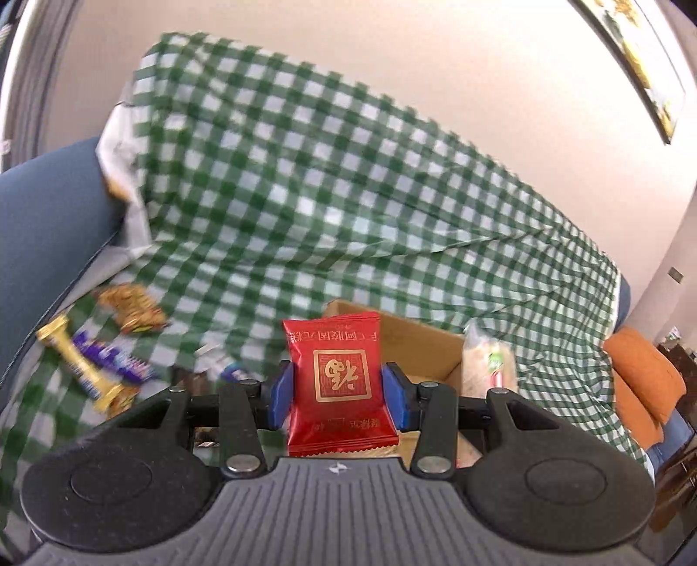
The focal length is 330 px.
<question>Range to the surface at x=86, y=267? Use a full sentence.</question>
<answer>The depth of the surface at x=86, y=267 is 365 millimetres.</answer>
<question>Tell me the distance from the viewpoint to the surface at x=319, y=442. Use a full sentence.</question>
<answer>The distance from the camera to the surface at x=319, y=442 comes out to 134 millimetres.</answer>
<question>I'd like the distance from the camera to the surface at x=347, y=117. Use a full sentence.</question>
<answer>The z-distance from the camera to the surface at x=347, y=117 is 577 millimetres.</answer>
<question>How far from the surface at x=442, y=372 is the surface at x=347, y=117? Use a full sentence.</question>
<answer>The actual distance between the surface at x=347, y=117 and the surface at x=442, y=372 is close to 515 millimetres.</answer>
<question>Report the depth value at the surface at x=441, y=550. Use a full sentence.</question>
<answer>The surface at x=441, y=550 has a depth from the camera of 37 millimetres.</answer>
<question>Who is nearer to the camera, the surface at x=126, y=426 or the surface at x=442, y=372? Use a full sentence.</question>
<answer>Of the surface at x=126, y=426 and the surface at x=442, y=372, the camera is closer to the surface at x=126, y=426.</answer>
<question>I want to know how far the surface at x=319, y=442 is from the surface at x=441, y=550. Use a full sentence.</question>
<answer>A straight line from the surface at x=319, y=442 to the surface at x=441, y=550 would be 103 millimetres long.</answer>
<question>For the log: distance between the surface at x=126, y=426 and the surface at x=86, y=267? Use a full sentence.</question>
<answer>A string stretched from the surface at x=126, y=426 to the surface at x=86, y=267 would measure 437 millimetres.</answer>
